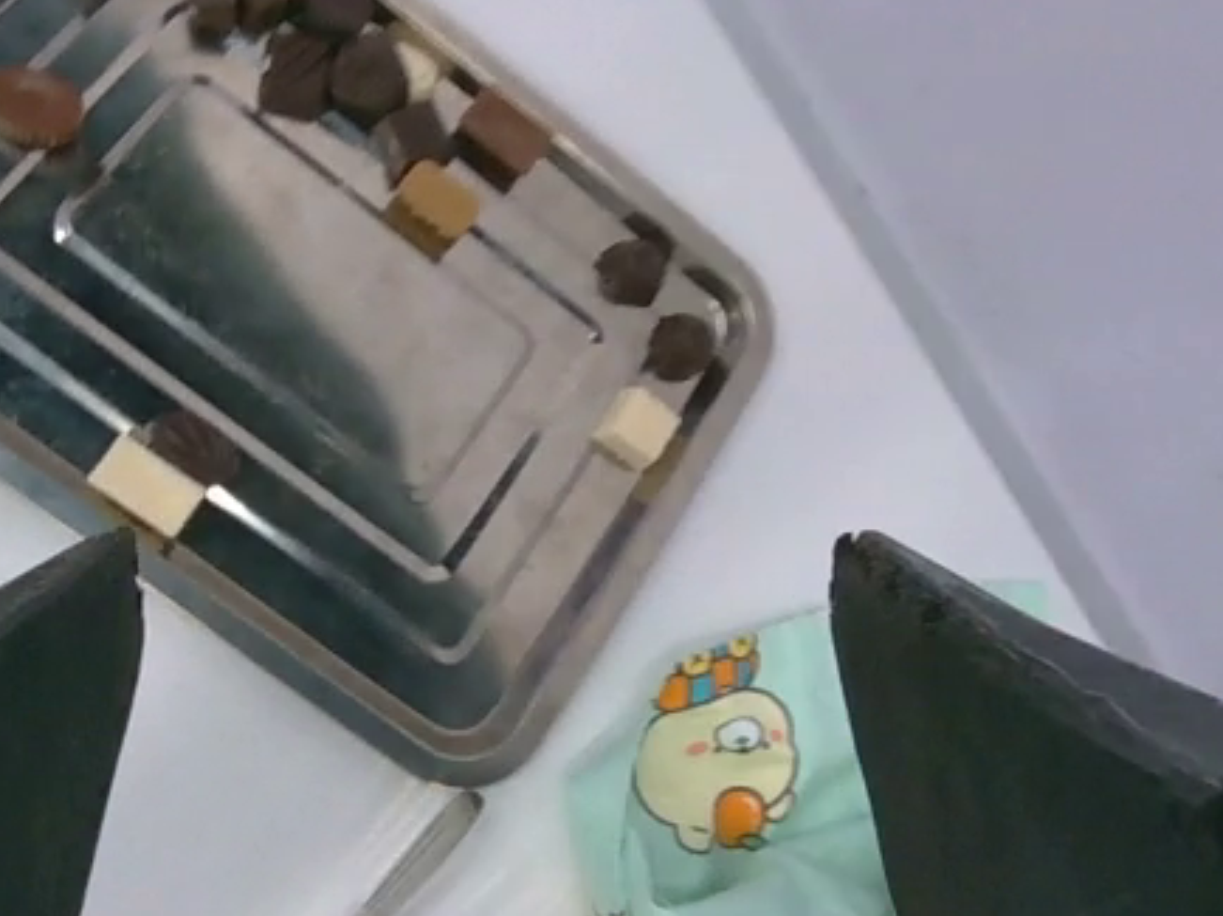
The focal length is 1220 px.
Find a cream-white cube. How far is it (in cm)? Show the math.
Location: (139, 483)
Edge pixels: (103, 458), (189, 517)
Apparent size = sqrt((189 - 103)^2 + (517 - 458)^2) = 104 px
Actual size ≈ 3.6 cm
Distance from the camera = focal length * actual size / apparent size = 1220 * 3.6 / 104 = 42.2 cm
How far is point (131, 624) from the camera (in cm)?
14.5
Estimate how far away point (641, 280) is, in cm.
51.9
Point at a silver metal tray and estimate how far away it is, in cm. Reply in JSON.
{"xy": [415, 556], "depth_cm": 47.0}
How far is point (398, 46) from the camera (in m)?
0.502
